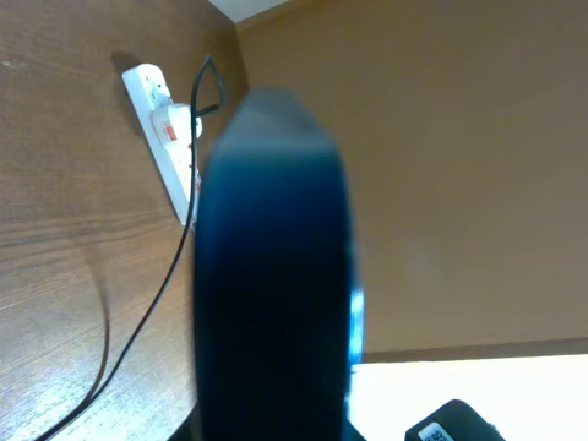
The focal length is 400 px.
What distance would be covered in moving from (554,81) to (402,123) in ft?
0.911

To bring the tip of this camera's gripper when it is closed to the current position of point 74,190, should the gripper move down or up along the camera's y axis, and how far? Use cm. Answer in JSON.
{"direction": "up", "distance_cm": 6.2}

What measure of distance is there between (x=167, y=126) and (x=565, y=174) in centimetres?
73.4

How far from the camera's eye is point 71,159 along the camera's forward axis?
0.365 meters

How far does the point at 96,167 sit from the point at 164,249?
0.129 meters

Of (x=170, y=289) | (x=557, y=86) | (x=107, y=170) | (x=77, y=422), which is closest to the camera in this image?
(x=77, y=422)

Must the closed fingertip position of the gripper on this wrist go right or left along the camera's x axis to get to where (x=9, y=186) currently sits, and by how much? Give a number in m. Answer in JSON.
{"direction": "left", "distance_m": 0.217}

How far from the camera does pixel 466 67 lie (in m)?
0.806

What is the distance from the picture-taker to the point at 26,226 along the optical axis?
304 millimetres

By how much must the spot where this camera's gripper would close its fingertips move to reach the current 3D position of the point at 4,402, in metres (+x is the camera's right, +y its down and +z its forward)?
(-0.194, 0.092, 0.166)

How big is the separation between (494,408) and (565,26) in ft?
2.545

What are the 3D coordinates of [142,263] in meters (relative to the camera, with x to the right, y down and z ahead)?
(-0.167, 0.048, 0.429)

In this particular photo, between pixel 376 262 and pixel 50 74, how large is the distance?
2.336 ft

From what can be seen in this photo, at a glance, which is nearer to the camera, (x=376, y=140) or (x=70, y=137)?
(x=70, y=137)

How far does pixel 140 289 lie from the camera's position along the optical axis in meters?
0.418

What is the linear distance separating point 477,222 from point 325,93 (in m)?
0.420

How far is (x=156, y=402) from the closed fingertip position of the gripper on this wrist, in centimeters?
37.4

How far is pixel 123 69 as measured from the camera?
0.471 m

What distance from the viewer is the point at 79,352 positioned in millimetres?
328

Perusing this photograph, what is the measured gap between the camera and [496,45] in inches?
31.04

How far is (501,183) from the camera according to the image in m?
0.808

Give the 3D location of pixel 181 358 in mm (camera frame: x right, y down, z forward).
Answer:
(-133, 163, 462)

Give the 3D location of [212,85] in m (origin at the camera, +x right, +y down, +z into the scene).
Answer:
(-0.151, -0.249, 0.724)

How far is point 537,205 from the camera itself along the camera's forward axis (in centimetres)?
79.5

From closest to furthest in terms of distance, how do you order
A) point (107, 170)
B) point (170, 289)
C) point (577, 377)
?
point (107, 170) → point (170, 289) → point (577, 377)

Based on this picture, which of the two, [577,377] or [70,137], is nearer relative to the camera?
[70,137]

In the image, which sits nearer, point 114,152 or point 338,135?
point 114,152
